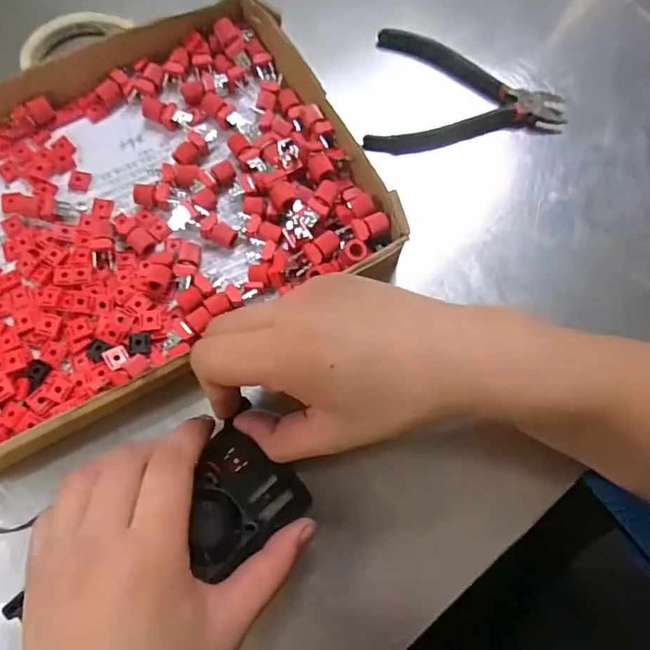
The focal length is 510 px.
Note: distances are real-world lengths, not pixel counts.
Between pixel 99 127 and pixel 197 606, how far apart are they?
32.1cm

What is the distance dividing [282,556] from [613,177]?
349mm

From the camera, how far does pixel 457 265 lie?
1.201 feet

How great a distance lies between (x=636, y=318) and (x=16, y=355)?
0.40m

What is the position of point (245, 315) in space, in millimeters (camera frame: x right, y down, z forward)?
(-38, -4, 246)

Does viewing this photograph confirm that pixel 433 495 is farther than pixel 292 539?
Yes

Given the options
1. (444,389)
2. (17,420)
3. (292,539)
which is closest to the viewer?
(444,389)

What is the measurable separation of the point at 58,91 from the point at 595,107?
397 millimetres

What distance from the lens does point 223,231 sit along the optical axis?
34.1 centimetres

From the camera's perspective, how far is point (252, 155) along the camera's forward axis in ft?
1.19

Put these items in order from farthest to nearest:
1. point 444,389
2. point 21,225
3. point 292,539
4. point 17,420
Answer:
1. point 21,225
2. point 17,420
3. point 292,539
4. point 444,389

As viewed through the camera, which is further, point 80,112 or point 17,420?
point 80,112

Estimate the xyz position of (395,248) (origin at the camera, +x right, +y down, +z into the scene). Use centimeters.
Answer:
(4.3, -4.6, 31.9)

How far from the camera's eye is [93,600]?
0.20m

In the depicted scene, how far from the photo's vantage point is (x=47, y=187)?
1.158ft

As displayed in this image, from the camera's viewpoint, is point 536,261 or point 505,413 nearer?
point 505,413

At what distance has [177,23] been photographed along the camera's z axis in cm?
37.6

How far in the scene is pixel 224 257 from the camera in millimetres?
350

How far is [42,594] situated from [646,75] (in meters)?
0.53

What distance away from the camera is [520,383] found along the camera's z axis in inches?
9.28

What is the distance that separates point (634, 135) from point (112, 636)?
0.46 metres

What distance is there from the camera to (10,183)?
0.35 m

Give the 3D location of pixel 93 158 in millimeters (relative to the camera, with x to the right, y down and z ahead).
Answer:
(-163, -117, 364)
